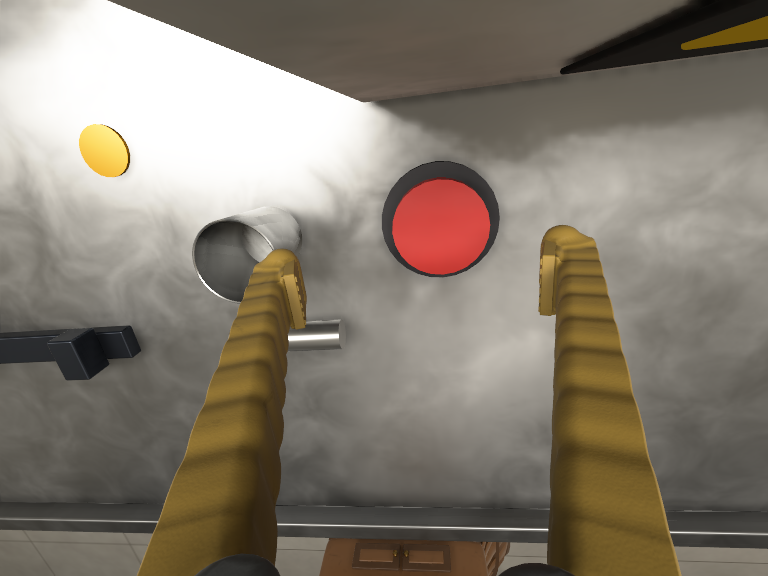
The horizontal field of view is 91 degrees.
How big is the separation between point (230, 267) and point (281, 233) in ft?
0.178

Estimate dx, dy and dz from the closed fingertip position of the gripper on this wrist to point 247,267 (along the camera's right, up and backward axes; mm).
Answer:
(-130, 5, -71)

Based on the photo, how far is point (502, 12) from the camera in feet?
0.269

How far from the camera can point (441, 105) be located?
0.874 ft

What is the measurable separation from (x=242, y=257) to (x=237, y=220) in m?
0.071

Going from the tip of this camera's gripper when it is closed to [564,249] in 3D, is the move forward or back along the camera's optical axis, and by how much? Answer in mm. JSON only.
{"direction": "back", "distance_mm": 41}

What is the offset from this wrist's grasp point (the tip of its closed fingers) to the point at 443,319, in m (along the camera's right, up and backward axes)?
(0.032, -0.040, -0.099)

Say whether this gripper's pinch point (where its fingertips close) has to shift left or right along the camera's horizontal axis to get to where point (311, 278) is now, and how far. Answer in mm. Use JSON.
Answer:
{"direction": "left", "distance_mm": 83}

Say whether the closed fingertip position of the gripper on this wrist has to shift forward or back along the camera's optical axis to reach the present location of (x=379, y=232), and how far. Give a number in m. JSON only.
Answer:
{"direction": "forward", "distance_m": 0.074}

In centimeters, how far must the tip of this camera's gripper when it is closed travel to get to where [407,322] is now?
11.2

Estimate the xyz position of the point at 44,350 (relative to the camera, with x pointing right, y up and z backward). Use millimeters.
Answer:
(-335, -62, -373)

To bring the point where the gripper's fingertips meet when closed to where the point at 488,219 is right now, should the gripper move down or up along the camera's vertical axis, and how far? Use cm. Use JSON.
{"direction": "up", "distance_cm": 3.6}

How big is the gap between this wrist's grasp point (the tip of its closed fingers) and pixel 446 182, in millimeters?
70

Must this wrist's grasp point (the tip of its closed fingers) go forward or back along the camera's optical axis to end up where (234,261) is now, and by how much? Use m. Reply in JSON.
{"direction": "forward", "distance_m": 0.063}

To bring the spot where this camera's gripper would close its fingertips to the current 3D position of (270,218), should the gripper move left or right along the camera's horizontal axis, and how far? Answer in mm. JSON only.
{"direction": "left", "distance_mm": 102}

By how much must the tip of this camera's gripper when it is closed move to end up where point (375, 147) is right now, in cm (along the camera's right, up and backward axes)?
(-2.7, 9.3, -4.9)

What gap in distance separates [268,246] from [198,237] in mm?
69

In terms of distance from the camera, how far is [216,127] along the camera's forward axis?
287 millimetres

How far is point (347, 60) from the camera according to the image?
0.371 feet

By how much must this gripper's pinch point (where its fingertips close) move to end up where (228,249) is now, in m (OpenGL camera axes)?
(-0.141, 0.018, -0.060)
